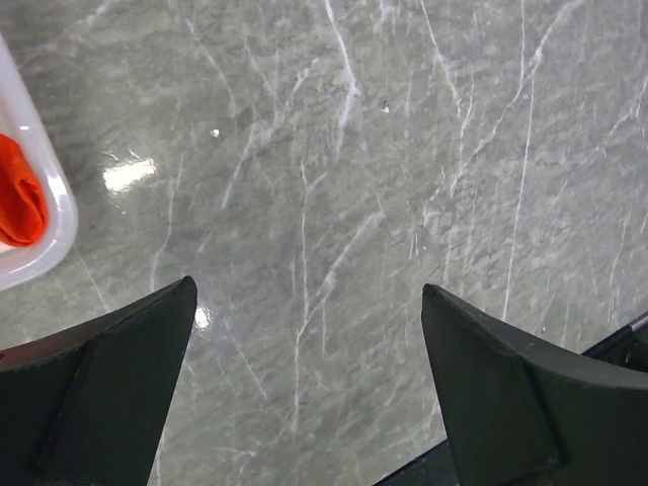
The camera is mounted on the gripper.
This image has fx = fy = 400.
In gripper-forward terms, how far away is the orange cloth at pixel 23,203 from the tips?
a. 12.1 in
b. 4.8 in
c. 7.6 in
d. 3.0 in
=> d.
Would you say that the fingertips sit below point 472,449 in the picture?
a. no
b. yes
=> a.
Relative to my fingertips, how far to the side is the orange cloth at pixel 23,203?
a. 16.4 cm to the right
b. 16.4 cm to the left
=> b.
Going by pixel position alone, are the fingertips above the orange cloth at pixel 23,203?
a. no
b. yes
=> a.
